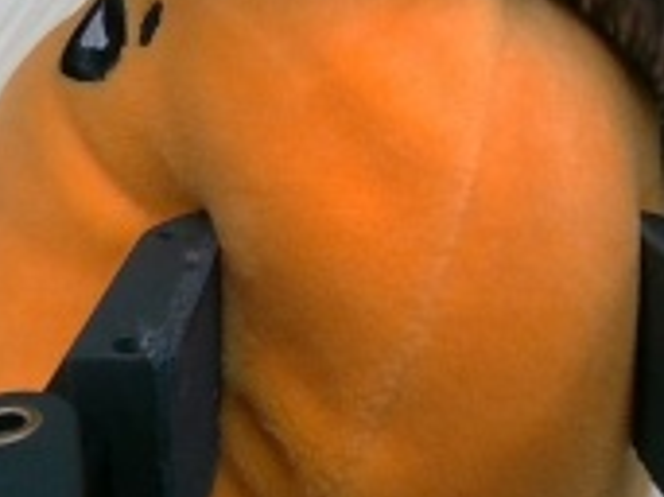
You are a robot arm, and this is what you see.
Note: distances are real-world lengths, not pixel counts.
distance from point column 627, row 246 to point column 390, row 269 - 2.6 cm
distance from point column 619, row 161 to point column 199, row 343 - 5.0 cm
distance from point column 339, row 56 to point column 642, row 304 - 4.4 cm
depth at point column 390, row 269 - 9.5 cm
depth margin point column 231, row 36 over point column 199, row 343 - 2.6 cm
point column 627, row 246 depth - 8.7 cm
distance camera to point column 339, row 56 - 9.8 cm
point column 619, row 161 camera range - 9.3 cm
